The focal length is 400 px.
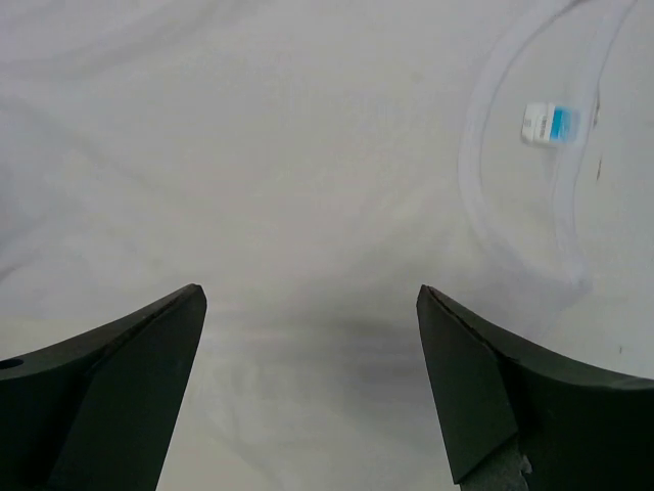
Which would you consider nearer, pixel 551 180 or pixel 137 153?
pixel 551 180

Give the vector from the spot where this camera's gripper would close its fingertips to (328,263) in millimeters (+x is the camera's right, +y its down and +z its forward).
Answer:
(7, -8, 134)

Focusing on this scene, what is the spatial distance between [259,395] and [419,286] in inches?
5.74

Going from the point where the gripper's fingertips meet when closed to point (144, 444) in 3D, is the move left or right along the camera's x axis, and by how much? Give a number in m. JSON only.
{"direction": "left", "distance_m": 0.041}

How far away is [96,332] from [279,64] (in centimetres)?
23.9

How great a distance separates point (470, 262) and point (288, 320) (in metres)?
0.13

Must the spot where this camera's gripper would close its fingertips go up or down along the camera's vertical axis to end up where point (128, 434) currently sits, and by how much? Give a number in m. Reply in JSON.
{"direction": "down", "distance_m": 0.027}

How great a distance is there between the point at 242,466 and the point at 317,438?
0.222ft

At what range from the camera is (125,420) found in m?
0.09

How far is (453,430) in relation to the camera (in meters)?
0.11

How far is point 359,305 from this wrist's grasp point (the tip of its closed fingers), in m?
0.14

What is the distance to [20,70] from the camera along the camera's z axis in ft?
1.06

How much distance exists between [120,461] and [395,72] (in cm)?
25.9

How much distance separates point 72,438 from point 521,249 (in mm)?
255

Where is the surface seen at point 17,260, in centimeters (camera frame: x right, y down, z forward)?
(-26.4, 0.7, 33.8)

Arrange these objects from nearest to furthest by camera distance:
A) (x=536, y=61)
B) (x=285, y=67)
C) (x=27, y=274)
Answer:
(x=536, y=61)
(x=285, y=67)
(x=27, y=274)

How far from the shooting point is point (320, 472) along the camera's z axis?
0.978 ft

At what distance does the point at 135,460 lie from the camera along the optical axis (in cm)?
9.7

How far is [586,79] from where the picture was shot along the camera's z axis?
24.2 centimetres

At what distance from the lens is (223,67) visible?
0.29m

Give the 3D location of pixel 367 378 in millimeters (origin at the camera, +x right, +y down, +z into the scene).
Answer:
(29, 91, 285)

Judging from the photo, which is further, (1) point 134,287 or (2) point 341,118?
(1) point 134,287

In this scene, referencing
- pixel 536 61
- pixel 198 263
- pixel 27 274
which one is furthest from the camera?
pixel 27 274

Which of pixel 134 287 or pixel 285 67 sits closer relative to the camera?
pixel 285 67

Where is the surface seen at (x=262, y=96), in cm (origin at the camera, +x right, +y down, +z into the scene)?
(-4.6, -11.0, 28.4)

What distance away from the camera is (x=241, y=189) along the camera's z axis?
0.958 ft

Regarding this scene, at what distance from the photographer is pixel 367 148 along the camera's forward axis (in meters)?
0.27
